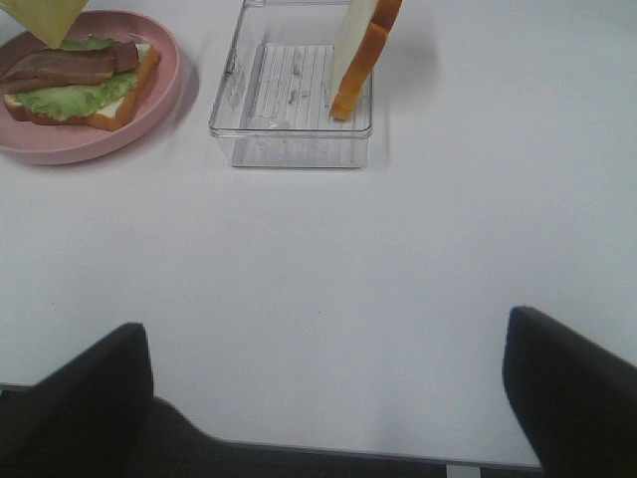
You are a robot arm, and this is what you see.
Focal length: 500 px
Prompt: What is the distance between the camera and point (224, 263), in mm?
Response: It's about 376 mm away.

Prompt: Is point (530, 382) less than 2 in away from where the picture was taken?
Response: No.

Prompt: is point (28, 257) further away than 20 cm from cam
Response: Yes.

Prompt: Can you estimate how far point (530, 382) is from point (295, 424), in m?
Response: Around 0.226 m, point to point.

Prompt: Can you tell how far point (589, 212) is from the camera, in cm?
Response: 38.1 cm or so.

